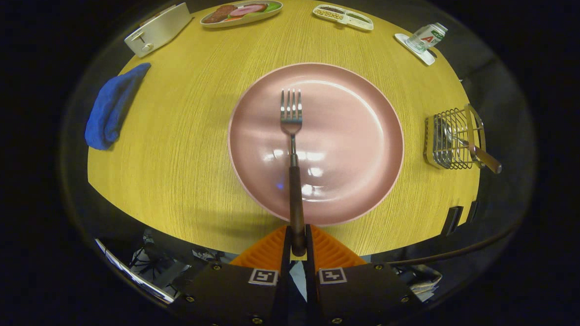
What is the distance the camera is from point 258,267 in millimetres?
77

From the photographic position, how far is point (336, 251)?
3.70 inches

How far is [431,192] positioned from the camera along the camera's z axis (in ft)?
0.656

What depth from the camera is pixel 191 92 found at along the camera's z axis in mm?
182

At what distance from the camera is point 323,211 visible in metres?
0.168

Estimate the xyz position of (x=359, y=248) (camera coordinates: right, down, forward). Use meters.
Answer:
(0.098, 0.140, 0.184)

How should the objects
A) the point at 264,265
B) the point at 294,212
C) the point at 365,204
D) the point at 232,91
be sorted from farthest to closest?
1. the point at 232,91
2. the point at 365,204
3. the point at 294,212
4. the point at 264,265

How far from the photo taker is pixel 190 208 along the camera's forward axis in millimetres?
172

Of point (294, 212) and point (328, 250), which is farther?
point (294, 212)

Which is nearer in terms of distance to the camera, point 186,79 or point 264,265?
point 264,265

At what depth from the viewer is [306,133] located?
0.179 metres

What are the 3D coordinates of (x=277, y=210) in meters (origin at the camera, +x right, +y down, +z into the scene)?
(-0.013, 0.055, 0.157)

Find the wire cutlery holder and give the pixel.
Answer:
(451, 138)

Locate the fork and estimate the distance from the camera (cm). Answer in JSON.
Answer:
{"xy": [291, 129], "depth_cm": 17.2}

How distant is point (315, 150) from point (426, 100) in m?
0.283

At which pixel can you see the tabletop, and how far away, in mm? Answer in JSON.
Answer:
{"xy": [178, 153], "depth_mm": 176}

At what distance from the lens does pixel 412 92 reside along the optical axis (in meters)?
0.211

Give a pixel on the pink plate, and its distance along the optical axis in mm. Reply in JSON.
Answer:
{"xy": [355, 129], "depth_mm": 183}

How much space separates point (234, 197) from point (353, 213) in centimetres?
13.7

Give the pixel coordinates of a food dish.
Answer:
(240, 13)

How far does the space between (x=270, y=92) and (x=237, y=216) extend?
0.170 m

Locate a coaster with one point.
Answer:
(423, 55)

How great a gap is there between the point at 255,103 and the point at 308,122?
65 mm
